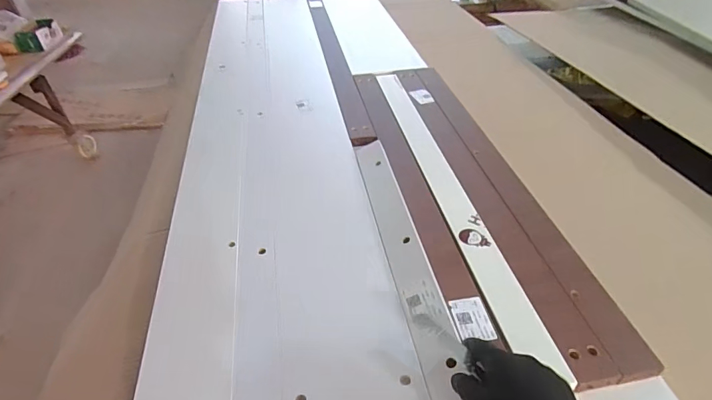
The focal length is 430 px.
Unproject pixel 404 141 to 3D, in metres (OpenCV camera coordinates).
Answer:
(0.089, -0.107, 0.781)

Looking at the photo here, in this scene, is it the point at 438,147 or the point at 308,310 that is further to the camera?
the point at 438,147

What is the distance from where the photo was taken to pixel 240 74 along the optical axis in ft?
3.39

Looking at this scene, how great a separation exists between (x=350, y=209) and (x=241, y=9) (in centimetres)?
100.3

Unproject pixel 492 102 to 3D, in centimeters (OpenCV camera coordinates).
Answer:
(35.3, -25.2, 111.3)

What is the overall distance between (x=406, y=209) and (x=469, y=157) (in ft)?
0.60

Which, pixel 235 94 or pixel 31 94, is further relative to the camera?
pixel 31 94

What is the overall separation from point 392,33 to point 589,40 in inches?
34.15

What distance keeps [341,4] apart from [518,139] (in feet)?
2.42

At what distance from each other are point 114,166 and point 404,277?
84.62 inches

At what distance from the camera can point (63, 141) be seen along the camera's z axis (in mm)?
2317

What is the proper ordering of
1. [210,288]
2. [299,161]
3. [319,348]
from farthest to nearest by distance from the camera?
[299,161] > [210,288] > [319,348]

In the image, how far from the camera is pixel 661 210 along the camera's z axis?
2.566ft

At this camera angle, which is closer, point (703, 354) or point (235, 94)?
point (703, 354)

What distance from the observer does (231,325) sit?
1.671 feet

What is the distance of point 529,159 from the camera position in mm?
999

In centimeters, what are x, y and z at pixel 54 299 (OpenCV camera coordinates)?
(-117.7, 38.9, 169.3)

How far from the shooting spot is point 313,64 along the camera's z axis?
105.4 cm

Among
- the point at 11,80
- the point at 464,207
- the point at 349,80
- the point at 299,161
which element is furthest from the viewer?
the point at 11,80

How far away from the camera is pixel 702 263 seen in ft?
2.36

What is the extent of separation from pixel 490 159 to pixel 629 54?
1092 mm

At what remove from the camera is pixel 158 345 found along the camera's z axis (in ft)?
1.56

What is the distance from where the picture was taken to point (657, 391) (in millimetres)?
427
